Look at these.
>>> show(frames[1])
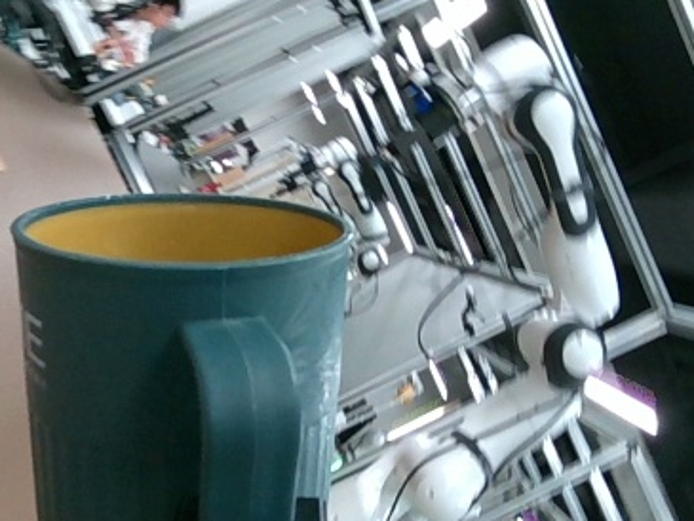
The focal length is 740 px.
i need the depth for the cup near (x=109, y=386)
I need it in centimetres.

14

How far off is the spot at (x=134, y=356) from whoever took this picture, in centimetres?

13

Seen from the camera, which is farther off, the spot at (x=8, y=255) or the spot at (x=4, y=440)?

spot at (x=8, y=255)

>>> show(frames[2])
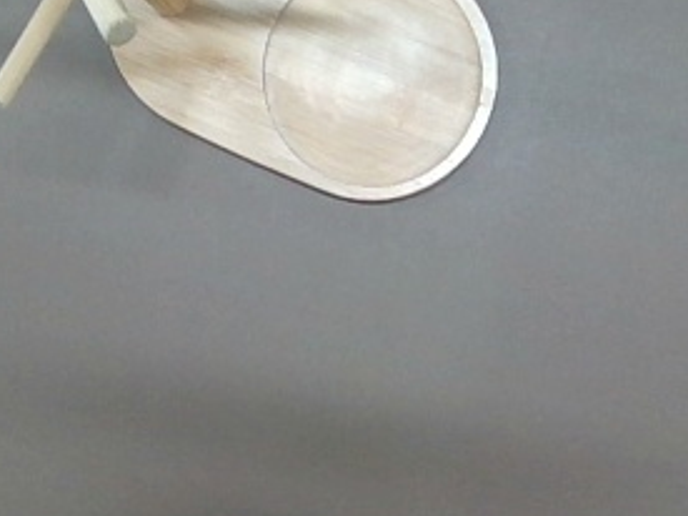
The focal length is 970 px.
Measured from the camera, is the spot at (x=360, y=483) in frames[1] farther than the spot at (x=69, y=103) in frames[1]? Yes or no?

No

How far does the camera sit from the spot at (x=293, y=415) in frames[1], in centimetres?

13

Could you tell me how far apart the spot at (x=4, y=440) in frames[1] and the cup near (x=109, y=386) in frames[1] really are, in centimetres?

52

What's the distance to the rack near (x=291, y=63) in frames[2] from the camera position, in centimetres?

55

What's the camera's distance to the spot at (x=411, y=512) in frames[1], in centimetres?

122

